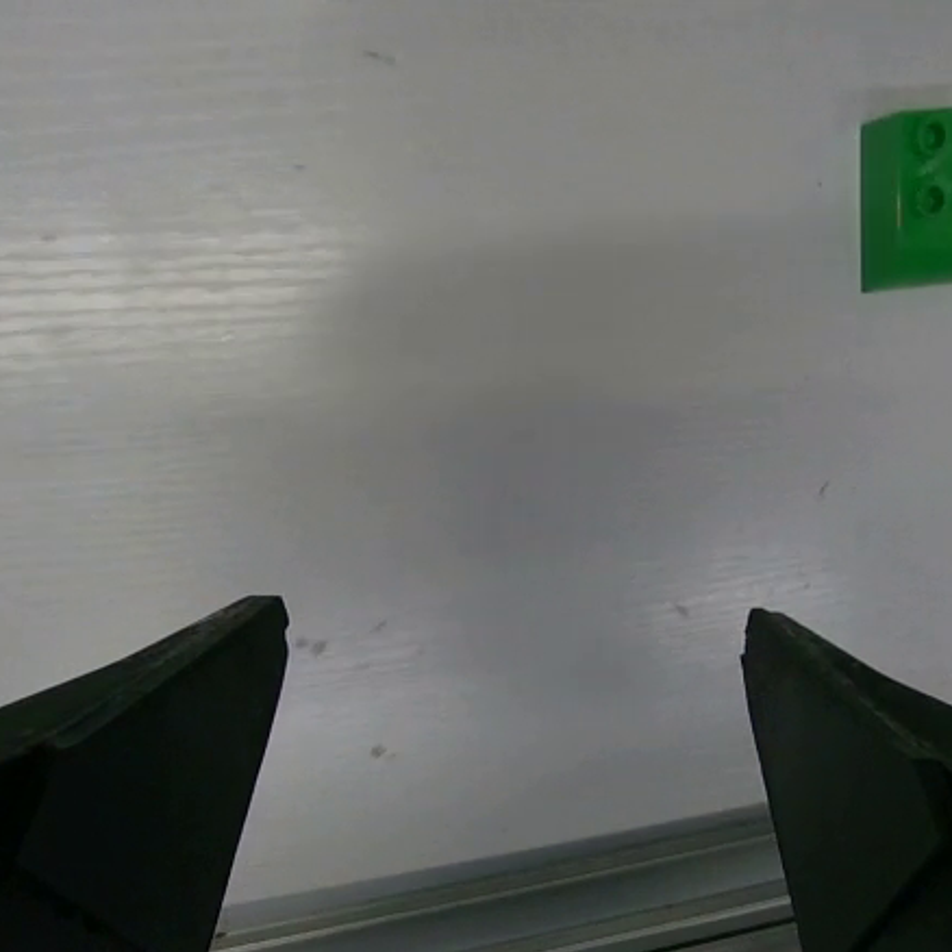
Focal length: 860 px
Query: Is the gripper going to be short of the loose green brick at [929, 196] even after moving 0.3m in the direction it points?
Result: no
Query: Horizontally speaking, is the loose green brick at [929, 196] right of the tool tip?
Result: yes
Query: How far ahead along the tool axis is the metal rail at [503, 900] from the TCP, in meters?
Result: around 0.005m
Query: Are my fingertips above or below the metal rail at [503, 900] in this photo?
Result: above
